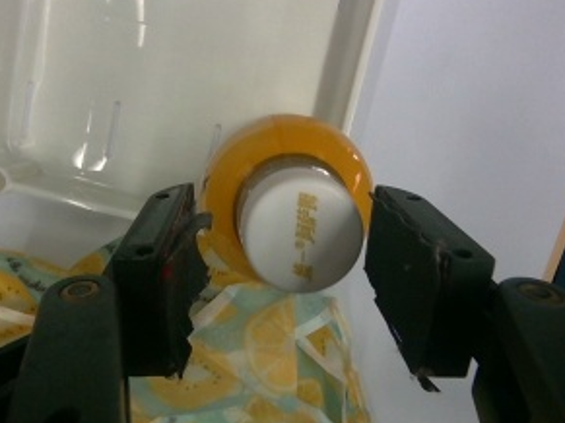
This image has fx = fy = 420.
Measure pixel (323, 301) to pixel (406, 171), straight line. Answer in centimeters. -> ~9.7 cm.
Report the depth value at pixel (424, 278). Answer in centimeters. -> ~8.2 cm.
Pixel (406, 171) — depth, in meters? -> ~0.273 m.
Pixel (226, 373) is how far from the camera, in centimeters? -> ~20.8 cm.
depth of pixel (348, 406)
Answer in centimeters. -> ~27.1 cm.
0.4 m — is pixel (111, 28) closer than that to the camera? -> Yes.
